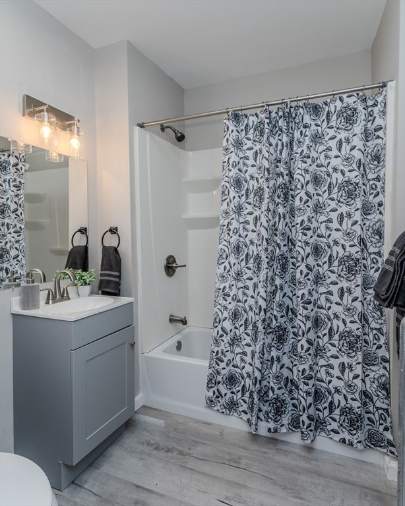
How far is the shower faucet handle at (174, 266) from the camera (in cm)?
276.8
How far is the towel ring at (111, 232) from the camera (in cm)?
235.0
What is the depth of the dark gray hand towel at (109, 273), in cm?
225.8
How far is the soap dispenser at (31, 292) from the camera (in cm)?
181.2
